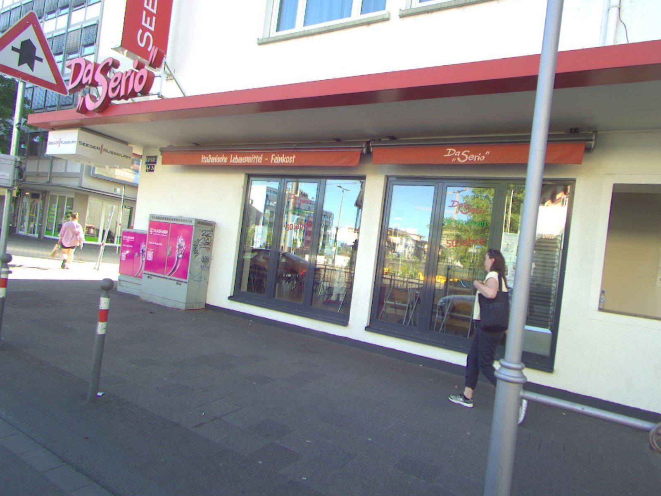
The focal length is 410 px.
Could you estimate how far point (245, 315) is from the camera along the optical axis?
25.3 feet

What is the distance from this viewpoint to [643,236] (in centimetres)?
623

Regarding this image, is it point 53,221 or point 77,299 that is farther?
point 53,221

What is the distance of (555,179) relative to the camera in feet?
17.1

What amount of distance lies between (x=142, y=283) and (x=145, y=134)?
2955mm

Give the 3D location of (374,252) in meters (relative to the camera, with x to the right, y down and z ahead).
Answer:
(0.70, 0.07, 6.47)

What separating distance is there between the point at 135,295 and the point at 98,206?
2440 cm

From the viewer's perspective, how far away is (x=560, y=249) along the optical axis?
17.2ft

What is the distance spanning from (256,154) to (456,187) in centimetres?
359

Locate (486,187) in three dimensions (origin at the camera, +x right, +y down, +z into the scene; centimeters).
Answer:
(220, -82, 567)

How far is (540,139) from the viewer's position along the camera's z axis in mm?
1981

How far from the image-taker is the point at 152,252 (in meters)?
8.54

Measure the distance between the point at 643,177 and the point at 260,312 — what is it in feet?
20.0

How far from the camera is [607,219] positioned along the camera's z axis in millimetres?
4843

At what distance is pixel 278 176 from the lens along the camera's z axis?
7.73m

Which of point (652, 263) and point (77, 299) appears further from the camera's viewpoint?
point (77, 299)

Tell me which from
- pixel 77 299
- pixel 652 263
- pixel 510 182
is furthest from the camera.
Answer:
pixel 77 299

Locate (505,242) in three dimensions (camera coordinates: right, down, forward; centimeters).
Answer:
(243, -7, 555)

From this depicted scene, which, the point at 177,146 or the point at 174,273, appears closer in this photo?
the point at 174,273

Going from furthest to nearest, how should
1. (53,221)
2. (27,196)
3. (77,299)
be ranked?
(27,196), (53,221), (77,299)

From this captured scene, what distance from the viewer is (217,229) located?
834 cm

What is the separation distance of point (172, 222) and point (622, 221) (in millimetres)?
8062

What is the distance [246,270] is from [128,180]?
73.8 ft
